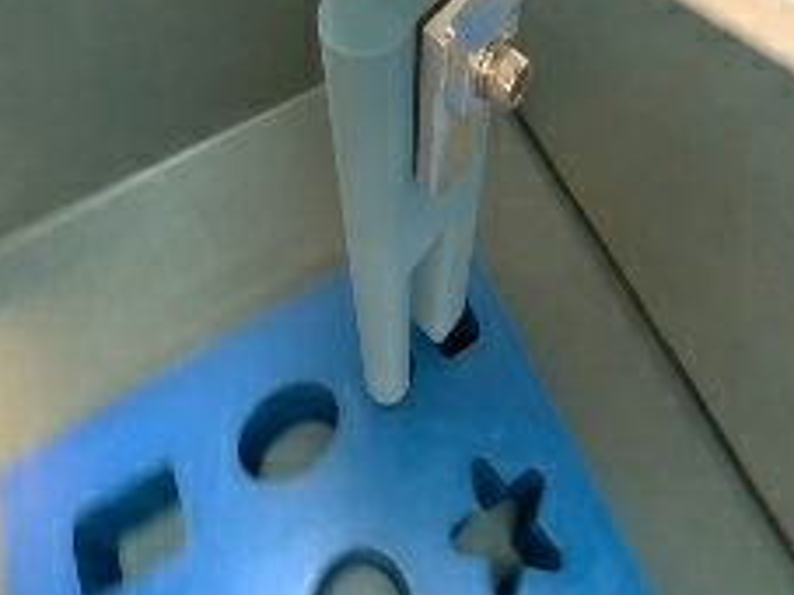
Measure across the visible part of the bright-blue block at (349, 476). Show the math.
Actual span ≈ 25.7 cm
Edges: (1, 476), (589, 476)
Span in the image = 589 - 1 = 588 px
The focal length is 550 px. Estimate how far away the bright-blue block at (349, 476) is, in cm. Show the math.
Depth = focal length × actual span / span in the image = 550 × 25.7 / 588 = 24.0 cm
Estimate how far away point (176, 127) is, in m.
0.359
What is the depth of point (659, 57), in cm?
31.4
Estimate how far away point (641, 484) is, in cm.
28.7
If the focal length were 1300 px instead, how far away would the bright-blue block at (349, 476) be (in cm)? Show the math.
Depth = focal length × actual span / span in the image = 1300 × 25.7 / 588 = 56.8 cm
